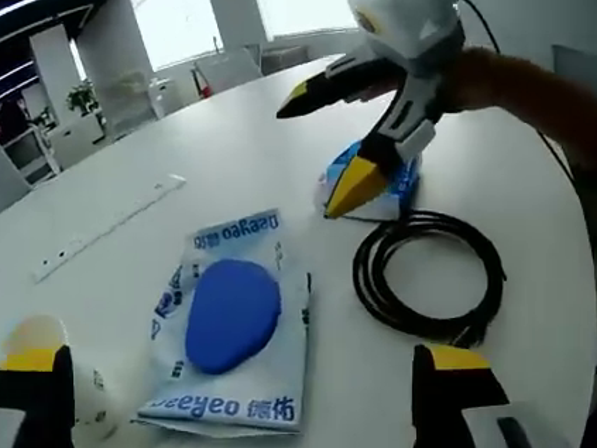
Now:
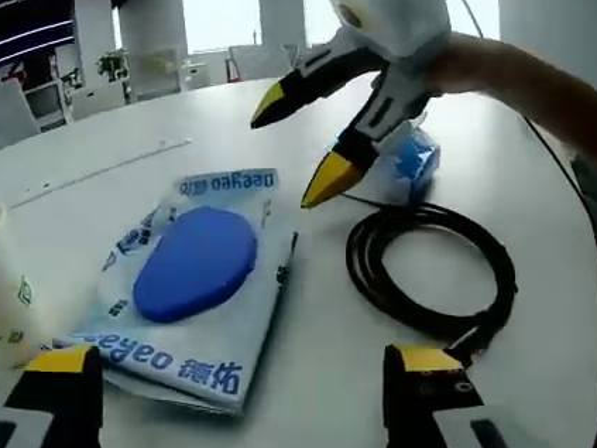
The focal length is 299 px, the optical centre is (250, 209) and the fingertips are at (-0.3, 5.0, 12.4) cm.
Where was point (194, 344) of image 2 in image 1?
[251, 387]
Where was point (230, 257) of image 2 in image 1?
[260, 304]
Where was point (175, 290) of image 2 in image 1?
[224, 343]
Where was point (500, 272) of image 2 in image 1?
[489, 264]
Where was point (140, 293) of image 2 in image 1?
[193, 351]
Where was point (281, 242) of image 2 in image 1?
[298, 285]
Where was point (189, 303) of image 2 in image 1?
[240, 352]
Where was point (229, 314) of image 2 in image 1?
[272, 355]
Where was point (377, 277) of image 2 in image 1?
[380, 292]
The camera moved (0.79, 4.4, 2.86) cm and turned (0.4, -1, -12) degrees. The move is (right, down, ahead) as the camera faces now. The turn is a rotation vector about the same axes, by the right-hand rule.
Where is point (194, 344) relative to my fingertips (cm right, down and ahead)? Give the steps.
In image 1: (251, 387)
Lens distortion: too large to triangulate
Depth ≈ 13.5 cm
Right of the camera ≈ -2.7 cm
Down from the camera ≈ 6.6 cm
Offset = (right, down, depth) - fingertips = (-2.7, 6.6, 13.5) - (-0.3, 5.0, 12.4) = (-2.4, 1.6, 1.1) cm
Between the fingers? maybe
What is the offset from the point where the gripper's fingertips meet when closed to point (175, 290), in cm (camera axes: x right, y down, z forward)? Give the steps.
In image 1: (224, 343)
Lens distortion: too large to triangulate
Depth ≈ 16.5 cm
Right of the camera ≈ -4.3 cm
Down from the camera ≈ 4.6 cm
Offset = (right, down, depth) - fingertips = (-4.3, 4.6, 16.5) - (-0.3, 5.0, 12.4) = (-4.0, -0.4, 4.1) cm
Between the fingers? no
